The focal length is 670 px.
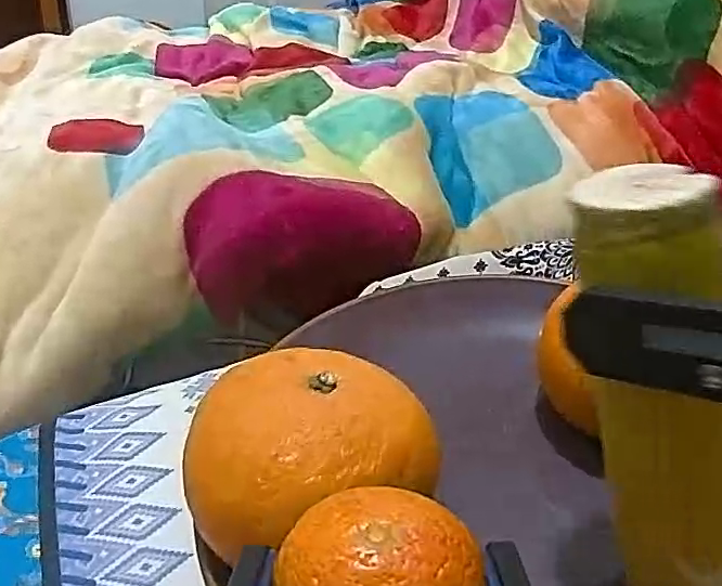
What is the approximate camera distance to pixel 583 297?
127mm

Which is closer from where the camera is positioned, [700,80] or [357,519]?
[357,519]

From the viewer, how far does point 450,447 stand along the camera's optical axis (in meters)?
0.21

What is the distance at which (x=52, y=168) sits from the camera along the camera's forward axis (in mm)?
459

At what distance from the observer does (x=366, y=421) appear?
0.15m

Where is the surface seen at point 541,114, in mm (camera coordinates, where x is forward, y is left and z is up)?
(555, -154, 159)

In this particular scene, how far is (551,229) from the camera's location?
48.6 centimetres

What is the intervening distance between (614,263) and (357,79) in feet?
1.76

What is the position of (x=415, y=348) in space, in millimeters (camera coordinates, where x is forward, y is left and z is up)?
(243, -20, -20)

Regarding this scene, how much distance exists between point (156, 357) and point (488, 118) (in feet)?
1.10

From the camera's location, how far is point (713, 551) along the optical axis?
132mm

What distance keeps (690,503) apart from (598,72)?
1.897 ft

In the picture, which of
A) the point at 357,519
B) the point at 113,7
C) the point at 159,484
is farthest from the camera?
the point at 113,7

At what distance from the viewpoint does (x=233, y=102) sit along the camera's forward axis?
2.076 ft

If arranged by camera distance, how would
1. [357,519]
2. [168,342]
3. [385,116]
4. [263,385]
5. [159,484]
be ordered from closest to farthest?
[357,519], [263,385], [159,484], [168,342], [385,116]

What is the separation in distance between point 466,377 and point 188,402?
0.337ft

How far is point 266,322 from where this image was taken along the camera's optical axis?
415 mm

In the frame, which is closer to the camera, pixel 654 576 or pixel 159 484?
pixel 654 576

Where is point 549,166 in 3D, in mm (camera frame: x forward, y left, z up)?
(513, -148, 104)

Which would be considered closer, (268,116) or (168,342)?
(168,342)

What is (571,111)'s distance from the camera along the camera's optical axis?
556 millimetres

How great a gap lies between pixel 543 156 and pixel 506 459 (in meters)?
0.37

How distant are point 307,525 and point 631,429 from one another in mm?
74
